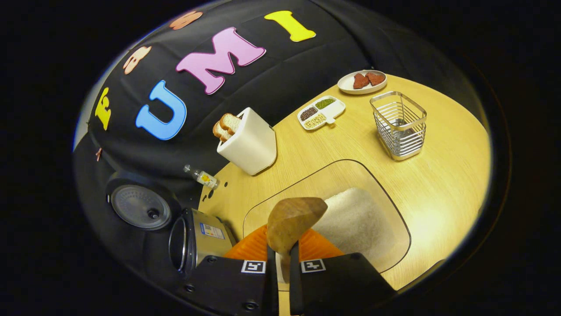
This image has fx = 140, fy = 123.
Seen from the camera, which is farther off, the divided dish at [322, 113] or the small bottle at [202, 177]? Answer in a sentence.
Between the divided dish at [322, 113] and the small bottle at [202, 177], the greater distance from the camera belongs to the small bottle.

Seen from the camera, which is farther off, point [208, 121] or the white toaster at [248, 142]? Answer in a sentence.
Between point [208, 121] and the white toaster at [248, 142], the greater distance from the camera belongs to point [208, 121].

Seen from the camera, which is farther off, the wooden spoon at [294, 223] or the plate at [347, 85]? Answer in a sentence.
Between the wooden spoon at [294, 223] and the plate at [347, 85], the greater distance from the camera belongs to the plate.

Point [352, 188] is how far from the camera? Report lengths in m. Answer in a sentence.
The z-distance from the camera to point [352, 188] is 0.219 m.

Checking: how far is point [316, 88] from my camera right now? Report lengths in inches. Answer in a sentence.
From the viewpoint of this photo, point [316, 88] is 24.3 in away.

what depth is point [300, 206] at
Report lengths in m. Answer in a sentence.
Looking through the camera, point [300, 206] is about 0.087 m away.

